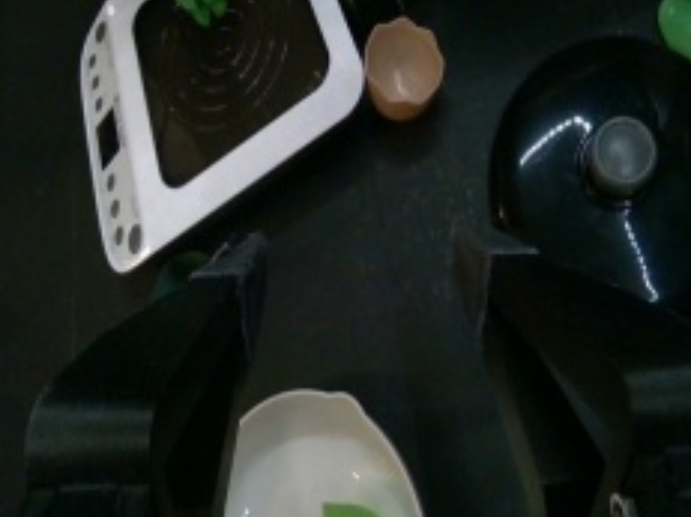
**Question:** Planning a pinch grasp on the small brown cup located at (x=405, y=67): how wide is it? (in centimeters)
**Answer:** Best guess: 4.2cm.

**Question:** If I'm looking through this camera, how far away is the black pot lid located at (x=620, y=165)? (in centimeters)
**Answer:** 20.6cm from the camera.

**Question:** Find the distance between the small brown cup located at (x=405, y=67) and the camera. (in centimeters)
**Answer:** Roughly 26.2cm.

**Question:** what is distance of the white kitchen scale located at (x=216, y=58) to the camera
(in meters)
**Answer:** It's roughly 0.287m from the lens.

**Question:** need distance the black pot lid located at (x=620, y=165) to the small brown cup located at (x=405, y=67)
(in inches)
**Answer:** 4.4in or so.

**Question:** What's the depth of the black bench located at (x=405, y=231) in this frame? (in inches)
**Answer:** Close to 10.1in.

